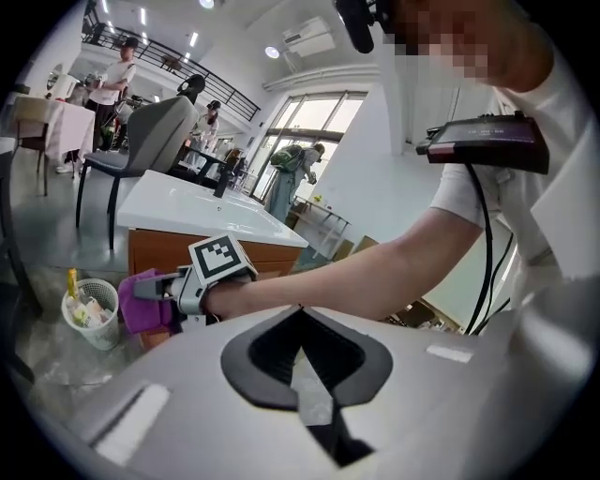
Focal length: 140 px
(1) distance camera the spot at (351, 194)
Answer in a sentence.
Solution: Looking through the camera, the spot at (351, 194) is about 2.76 m away.
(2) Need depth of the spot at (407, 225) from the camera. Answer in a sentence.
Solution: In this image, the depth of the spot at (407, 225) is roughly 2.18 m.
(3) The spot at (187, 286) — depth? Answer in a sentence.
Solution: The camera sees the spot at (187, 286) at a depth of 0.14 m.
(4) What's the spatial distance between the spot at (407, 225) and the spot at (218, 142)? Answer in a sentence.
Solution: The estimated distance from the spot at (218, 142) to the spot at (407, 225) is 7.48 m.
